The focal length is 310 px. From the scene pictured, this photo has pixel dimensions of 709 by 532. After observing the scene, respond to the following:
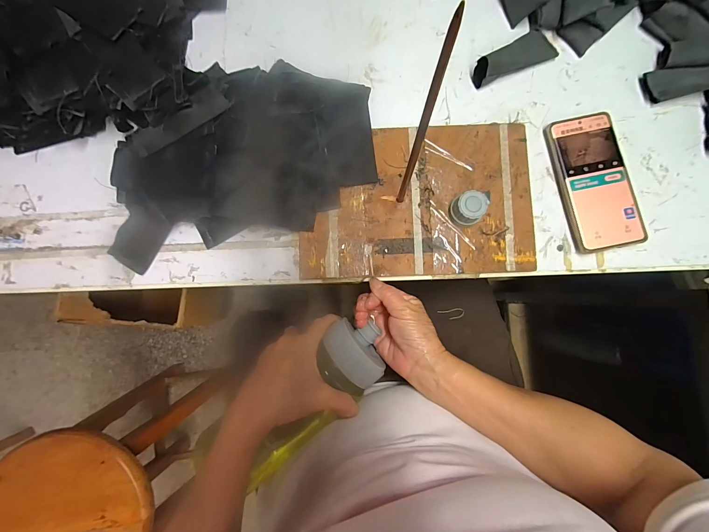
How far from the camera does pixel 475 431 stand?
0.978 feet

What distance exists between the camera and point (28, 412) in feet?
3.665

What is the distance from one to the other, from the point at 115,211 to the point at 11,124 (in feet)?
0.455

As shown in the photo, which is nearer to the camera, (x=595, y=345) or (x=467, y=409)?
(x=467, y=409)

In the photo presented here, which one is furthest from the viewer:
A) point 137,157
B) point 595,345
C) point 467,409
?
point 595,345

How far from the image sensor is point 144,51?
0.353 meters

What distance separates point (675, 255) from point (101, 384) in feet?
5.085

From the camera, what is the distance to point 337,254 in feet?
1.161

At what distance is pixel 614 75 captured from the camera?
385mm

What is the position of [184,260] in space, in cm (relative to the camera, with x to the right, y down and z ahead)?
(-20.3, -0.7, 36.8)

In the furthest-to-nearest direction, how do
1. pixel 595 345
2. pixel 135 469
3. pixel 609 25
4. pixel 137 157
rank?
pixel 595 345 > pixel 135 469 > pixel 609 25 > pixel 137 157

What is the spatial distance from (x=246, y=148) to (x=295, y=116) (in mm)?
67

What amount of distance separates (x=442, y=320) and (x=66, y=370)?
4.594 feet

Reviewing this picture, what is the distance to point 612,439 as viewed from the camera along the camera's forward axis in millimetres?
267

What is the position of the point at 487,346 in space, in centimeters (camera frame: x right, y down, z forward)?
(17.0, 10.2, 39.2)

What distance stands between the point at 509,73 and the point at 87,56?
1.571 feet

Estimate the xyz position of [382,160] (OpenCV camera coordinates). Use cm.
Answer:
(3.3, -12.5, 36.5)

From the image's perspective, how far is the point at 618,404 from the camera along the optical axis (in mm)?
665

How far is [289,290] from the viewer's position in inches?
44.70

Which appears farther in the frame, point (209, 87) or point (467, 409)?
point (209, 87)

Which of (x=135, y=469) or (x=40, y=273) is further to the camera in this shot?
(x=135, y=469)

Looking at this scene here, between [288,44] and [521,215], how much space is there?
0.361 meters

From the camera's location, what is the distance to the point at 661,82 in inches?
14.33
